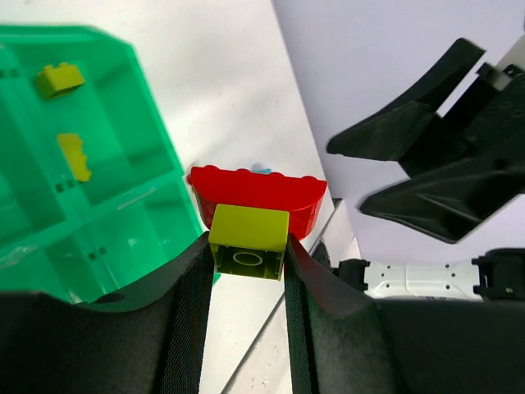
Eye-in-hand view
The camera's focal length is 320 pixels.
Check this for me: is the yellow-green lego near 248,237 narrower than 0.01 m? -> No
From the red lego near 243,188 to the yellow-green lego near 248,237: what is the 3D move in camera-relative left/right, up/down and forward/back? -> Right: 0.003 m / down: 0.020 m / back: 0.015 m
